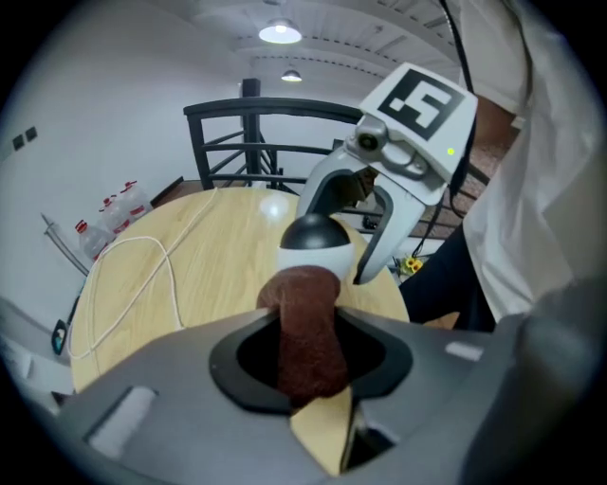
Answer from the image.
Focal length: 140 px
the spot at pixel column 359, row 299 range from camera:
18.9 centimetres
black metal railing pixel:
column 274, row 110
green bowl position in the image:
no green bowl in view
